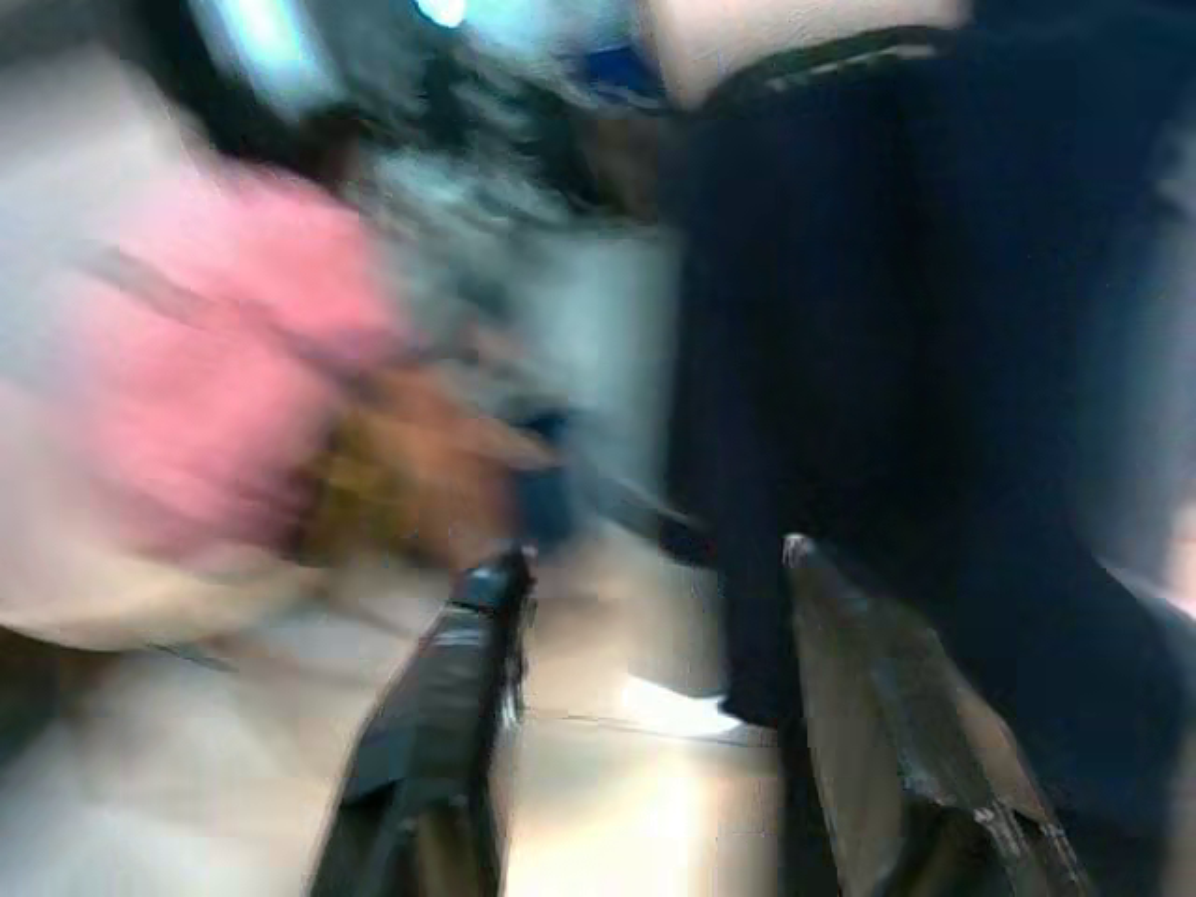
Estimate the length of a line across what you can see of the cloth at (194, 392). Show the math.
Actual span ≈ 47.3 cm
Endpoints: (118, 525), (312, 186)
Span in pixels = √((312 − 118)² + (525 − 186)²) = 391 px
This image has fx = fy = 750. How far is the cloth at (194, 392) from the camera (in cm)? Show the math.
Depth = focal length × actual span / span in pixels = 750 × 47.3 / 391 = 90.7 cm
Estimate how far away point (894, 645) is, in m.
0.078
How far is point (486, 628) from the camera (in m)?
0.084
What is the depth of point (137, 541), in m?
0.856
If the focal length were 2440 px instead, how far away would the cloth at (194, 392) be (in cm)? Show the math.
Depth = focal length × actual span / span in pixels = 2440 × 47.3 / 391 = 295.2 cm
